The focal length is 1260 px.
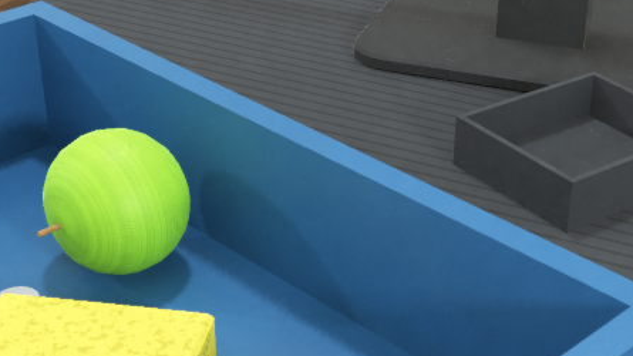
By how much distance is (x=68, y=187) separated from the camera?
53.0 cm

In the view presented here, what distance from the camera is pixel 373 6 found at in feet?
2.81

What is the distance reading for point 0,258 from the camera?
0.57 m

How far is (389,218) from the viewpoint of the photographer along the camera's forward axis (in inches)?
19.31

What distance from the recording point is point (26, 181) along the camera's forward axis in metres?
0.64

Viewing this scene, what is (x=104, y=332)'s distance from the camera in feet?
1.57

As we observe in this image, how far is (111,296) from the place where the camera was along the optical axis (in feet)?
1.80

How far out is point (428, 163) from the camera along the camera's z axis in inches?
26.00
